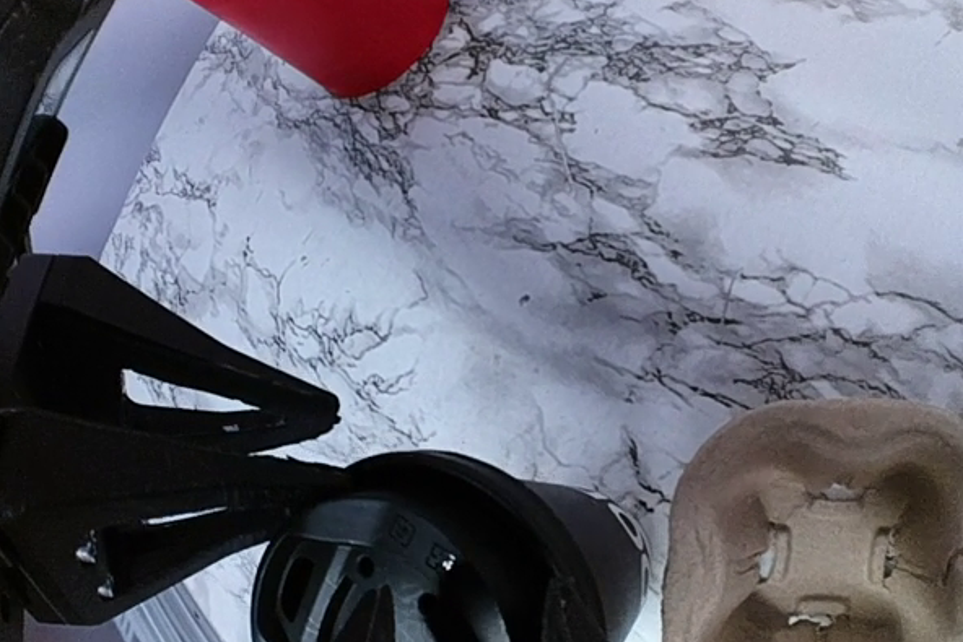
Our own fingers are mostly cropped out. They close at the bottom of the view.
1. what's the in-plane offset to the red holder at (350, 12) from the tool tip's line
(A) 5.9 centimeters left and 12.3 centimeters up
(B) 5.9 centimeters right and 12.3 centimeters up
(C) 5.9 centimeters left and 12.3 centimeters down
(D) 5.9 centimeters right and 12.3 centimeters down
(A) 5.9 centimeters left and 12.3 centimeters up
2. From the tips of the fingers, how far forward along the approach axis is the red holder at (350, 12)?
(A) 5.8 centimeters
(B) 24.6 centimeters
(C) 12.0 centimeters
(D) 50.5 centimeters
(B) 24.6 centimeters
